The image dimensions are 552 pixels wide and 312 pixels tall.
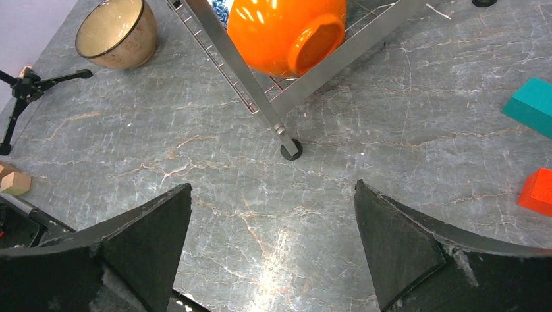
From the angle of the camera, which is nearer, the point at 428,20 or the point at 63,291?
the point at 63,291

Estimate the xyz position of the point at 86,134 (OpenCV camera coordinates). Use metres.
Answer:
(-0.299, -0.034, 0.446)

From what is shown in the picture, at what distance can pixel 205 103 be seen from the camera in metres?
0.38

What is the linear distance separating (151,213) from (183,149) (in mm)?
275

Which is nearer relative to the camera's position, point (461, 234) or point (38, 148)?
point (461, 234)

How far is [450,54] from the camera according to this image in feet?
0.95

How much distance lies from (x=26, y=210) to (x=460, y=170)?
0.57 metres

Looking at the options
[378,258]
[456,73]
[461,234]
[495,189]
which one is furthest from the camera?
[456,73]

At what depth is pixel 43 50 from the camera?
67.2cm

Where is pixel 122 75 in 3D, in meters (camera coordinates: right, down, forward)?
(-0.257, -0.135, 0.473)

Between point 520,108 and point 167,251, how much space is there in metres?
0.28

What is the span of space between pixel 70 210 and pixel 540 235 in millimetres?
519

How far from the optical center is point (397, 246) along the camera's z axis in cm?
9.7

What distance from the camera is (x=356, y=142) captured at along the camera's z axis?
289 mm

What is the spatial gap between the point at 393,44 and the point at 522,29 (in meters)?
0.12

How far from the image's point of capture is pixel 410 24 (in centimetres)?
32.1

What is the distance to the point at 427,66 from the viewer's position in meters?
0.29

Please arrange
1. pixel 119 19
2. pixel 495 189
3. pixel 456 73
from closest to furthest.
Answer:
1. pixel 495 189
2. pixel 456 73
3. pixel 119 19

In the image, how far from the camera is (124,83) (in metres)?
0.46

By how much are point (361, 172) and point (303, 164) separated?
2.31 inches

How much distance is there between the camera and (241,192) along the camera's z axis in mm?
312

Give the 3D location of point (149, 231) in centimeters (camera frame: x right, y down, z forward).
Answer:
(-4.4, 2.6, 9.8)

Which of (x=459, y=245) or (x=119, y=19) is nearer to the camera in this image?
(x=459, y=245)
